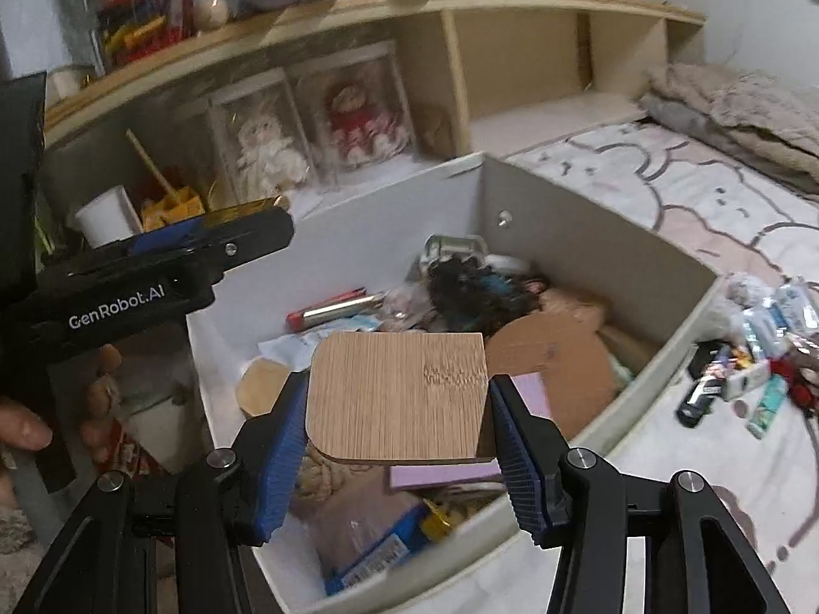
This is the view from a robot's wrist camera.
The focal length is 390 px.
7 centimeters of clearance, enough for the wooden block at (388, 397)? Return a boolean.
True

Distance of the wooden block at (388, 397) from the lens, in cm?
11.0 centimeters

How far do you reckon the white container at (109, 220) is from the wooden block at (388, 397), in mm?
461 millimeters

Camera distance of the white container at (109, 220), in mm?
382 millimeters

